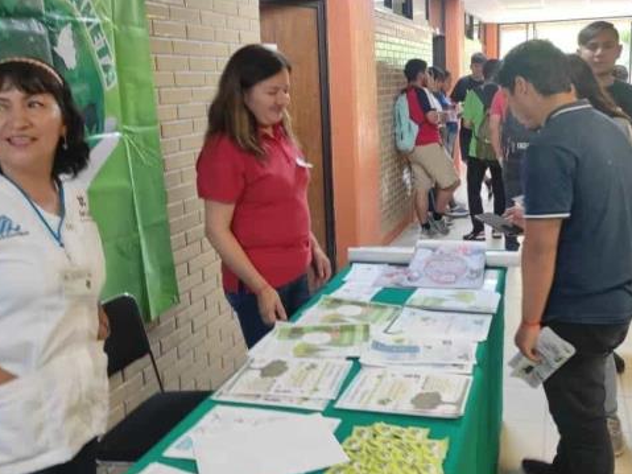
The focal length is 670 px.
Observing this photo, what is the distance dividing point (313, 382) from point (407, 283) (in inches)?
29.8

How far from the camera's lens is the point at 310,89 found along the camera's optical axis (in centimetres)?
467

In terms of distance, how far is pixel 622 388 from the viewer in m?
3.20

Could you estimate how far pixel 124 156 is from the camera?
2403 mm

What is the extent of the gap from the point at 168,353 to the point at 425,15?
22.8ft

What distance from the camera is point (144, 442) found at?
6.78 ft

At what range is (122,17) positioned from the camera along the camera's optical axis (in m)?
2.37

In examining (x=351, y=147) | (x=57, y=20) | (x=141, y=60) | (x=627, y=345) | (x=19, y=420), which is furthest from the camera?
(x=351, y=147)

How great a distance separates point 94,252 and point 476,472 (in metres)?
1.06

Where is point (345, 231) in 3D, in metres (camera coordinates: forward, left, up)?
(4.95, -0.22, 0.04)

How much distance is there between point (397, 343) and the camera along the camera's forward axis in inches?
68.7

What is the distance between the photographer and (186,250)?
117 inches

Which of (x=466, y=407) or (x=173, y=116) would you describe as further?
(x=173, y=116)

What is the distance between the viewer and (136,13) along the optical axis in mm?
2442

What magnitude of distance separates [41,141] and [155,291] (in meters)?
1.31

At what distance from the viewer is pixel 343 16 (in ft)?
15.2

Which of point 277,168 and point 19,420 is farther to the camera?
point 277,168

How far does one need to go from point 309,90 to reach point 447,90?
421 cm

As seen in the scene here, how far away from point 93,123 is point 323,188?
2.72 meters

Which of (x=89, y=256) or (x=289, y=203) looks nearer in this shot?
(x=89, y=256)

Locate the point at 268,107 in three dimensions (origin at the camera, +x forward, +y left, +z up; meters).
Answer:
(1.99, 0.14, 0.39)

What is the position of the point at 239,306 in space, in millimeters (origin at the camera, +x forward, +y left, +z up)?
(2177, 245, -224)

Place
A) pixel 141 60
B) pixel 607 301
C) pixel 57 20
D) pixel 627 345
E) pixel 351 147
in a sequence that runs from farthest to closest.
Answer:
pixel 351 147 > pixel 627 345 > pixel 141 60 > pixel 57 20 > pixel 607 301
